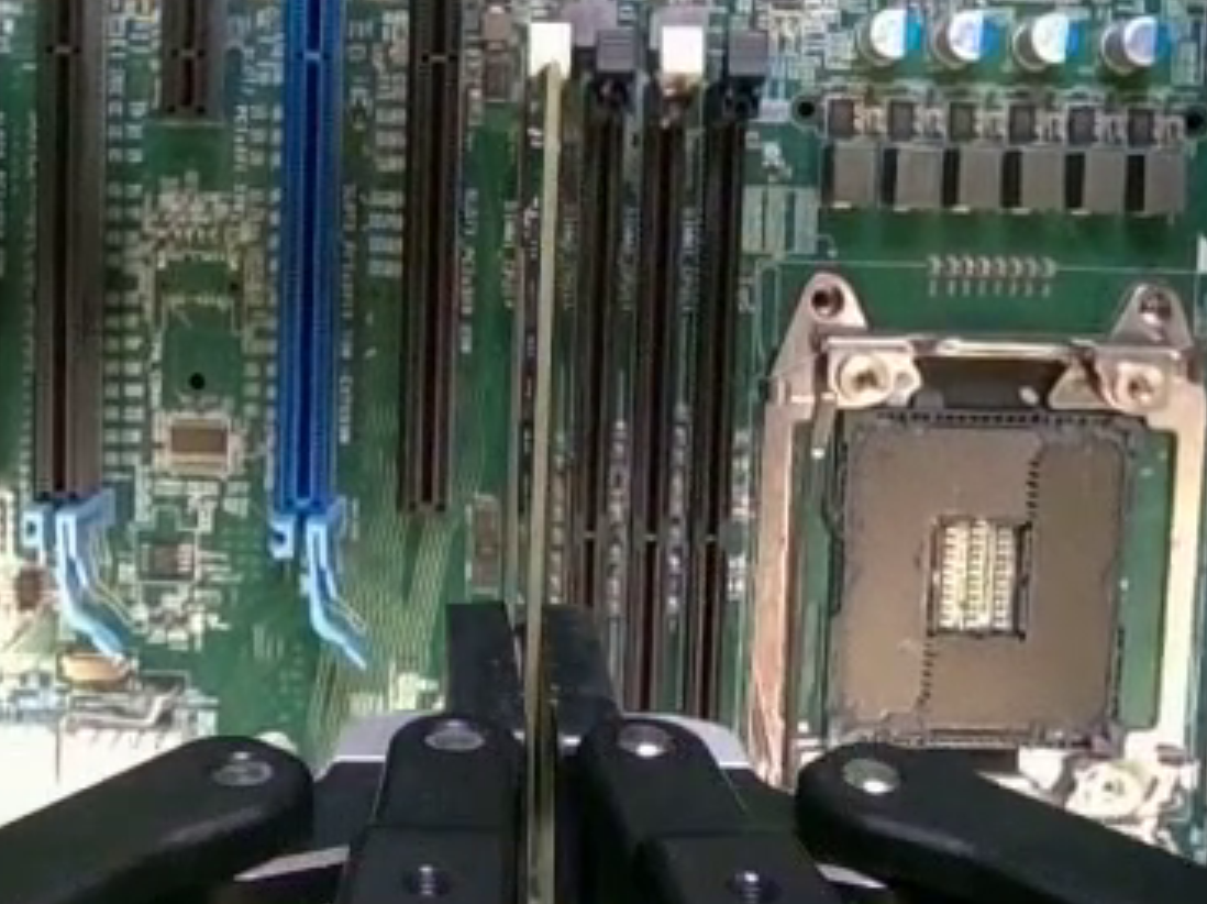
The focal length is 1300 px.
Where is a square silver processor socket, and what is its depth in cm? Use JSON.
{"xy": [984, 562], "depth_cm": 22.1}
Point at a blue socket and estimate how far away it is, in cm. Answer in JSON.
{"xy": [308, 262], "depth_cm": 21.3}
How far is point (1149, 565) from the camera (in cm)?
22.2
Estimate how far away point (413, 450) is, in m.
0.214
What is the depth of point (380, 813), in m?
0.097
